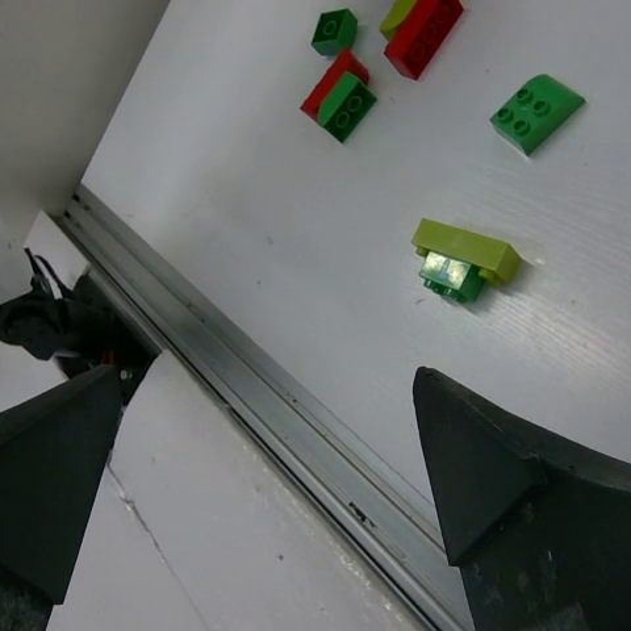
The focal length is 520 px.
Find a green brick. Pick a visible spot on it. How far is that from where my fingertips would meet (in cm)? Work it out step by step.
Where the fingertips would meet: pixel (264, 378), depth ≈ 14.9 cm
Green brick: pixel (543, 104), depth ≈ 33.1 cm
Ahead = object depth − fingertip depth = 33.1 − 14.9 = 18.2 cm
Right of the fingertips ≈ 17.3 cm
Down from the fingertips ≈ -15.3 cm
Straight-line distance = √(ahead² + right² + down²) = √(18.2² + 17.3² + (-15.3)²) = 29.4 cm
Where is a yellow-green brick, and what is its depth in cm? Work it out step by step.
Pixel: (488, 253)
Opposite edges: (417, 231), (516, 269)
Span in pixels = √((516 − 417)² + (269 − 231)²) = 106 px
Real span ≈ 6.8 cm
Depth = focal length × real span / span in pixels = 520 × 6.8 / 106 = 33.4 cm
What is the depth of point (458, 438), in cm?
11.1
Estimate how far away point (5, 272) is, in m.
0.45
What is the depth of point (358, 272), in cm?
41.4
